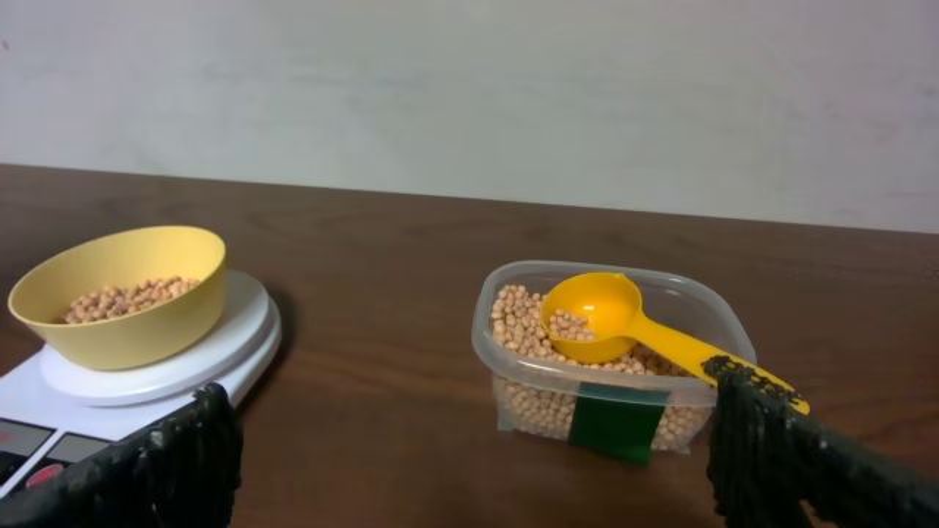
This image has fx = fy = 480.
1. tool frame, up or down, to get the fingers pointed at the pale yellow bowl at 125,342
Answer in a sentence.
It's down in the gripper's frame.
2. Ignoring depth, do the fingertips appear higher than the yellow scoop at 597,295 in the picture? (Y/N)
N.
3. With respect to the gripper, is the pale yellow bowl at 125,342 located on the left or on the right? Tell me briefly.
Left, I think.
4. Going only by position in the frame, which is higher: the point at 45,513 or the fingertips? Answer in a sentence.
The fingertips are higher in the frame.
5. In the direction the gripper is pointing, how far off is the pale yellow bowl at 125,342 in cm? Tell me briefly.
14.9 cm along the approach axis.
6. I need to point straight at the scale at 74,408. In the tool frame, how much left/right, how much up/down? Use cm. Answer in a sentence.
Move the gripper 23.3 cm to the left and 12.5 cm down.
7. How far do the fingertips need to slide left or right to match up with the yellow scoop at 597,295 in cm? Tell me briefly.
Maybe 8.9 cm to the right.
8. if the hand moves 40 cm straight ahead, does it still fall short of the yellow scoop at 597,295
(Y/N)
N
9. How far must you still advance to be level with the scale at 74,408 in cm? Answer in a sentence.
The scale at 74,408 is 14.5 cm ahead.
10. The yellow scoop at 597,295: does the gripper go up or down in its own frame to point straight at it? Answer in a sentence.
You'd move down.
